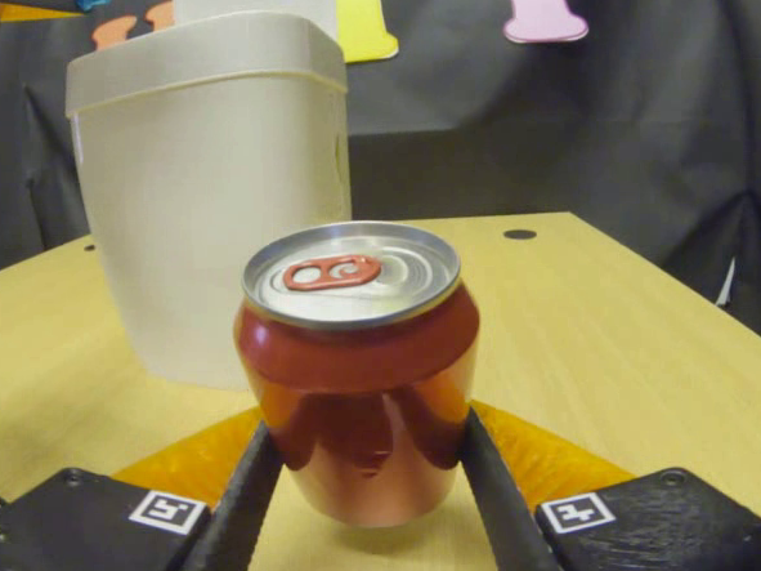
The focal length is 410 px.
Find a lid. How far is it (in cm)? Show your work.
Location: (347, 276)
Edge pixels: (244, 275), (459, 275)
Size in the image = 459 - 244 = 215 px
Actual size ≈ 5.1 cm
Distance = focal length · actual size / size in the image = 410 · 5.1 / 215 = 9.7 cm
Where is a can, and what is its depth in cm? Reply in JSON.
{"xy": [357, 325], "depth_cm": 7.9}
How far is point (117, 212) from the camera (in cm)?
24.9
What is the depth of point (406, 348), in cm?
8.2
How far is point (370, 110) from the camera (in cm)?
75.9
